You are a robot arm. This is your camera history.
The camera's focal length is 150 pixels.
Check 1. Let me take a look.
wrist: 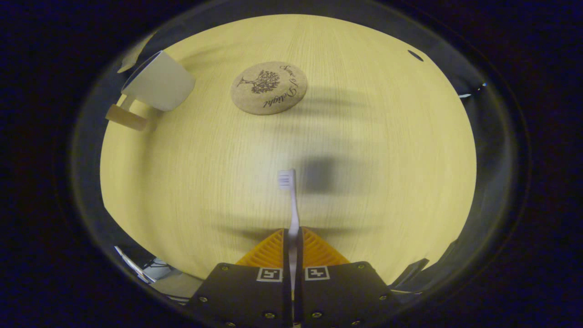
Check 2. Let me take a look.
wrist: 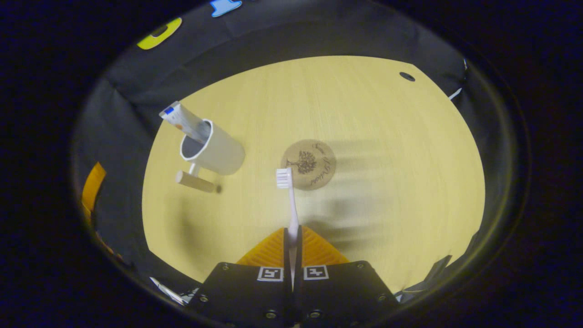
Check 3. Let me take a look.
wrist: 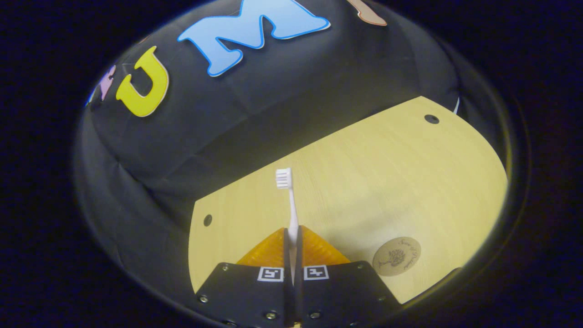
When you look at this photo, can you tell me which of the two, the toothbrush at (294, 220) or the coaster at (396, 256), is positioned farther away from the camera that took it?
The coaster.
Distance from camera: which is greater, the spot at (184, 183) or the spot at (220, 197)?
The spot at (184, 183).
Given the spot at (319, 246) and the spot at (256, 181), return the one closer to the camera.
The spot at (319, 246).
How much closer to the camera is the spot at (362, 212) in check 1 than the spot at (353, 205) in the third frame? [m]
0.132 metres.
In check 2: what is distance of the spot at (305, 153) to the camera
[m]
0.269 metres.
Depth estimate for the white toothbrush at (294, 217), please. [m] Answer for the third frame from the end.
0.156 metres.
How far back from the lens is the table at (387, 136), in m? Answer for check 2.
0.225 metres.
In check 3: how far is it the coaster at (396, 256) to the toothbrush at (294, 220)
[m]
0.214 metres.
